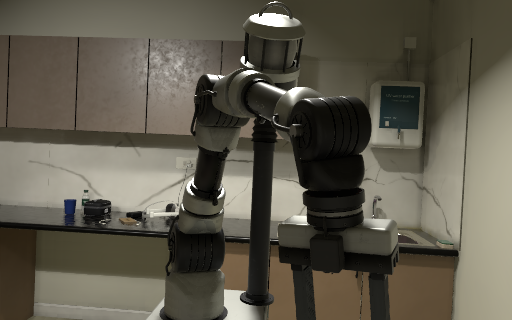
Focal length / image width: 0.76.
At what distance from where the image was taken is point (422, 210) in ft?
9.238

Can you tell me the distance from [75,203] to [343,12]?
239.6 centimetres

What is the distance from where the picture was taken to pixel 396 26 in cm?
284.0

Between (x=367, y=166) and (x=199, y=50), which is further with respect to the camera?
(x=367, y=166)

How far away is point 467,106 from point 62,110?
262.5 cm

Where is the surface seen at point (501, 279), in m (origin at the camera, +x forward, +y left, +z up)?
(1.787, -1.125, -0.548)

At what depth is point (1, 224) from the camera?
241.4 centimetres

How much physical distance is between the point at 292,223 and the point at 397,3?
284.9 centimetres

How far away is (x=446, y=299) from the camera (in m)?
2.251

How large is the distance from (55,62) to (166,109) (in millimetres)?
870

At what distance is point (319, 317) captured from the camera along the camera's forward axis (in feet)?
7.572

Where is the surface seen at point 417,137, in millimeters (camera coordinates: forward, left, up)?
(2653, -1098, 153)

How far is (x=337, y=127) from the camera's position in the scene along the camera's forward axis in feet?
1.318

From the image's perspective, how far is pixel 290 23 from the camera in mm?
872

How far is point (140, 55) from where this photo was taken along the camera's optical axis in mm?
2717

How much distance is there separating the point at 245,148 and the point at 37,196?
1681 millimetres

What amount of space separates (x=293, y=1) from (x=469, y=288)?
220.6 centimetres

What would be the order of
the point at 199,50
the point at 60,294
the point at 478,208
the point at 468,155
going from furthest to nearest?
1. the point at 60,294
2. the point at 199,50
3. the point at 468,155
4. the point at 478,208

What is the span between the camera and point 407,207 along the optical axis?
2845 millimetres

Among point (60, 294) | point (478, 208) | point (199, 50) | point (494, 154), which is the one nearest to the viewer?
point (494, 154)

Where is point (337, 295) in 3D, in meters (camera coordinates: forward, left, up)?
(2.298, -0.480, -0.798)

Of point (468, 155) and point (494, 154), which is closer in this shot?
point (494, 154)

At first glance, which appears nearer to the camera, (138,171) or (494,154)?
(494,154)
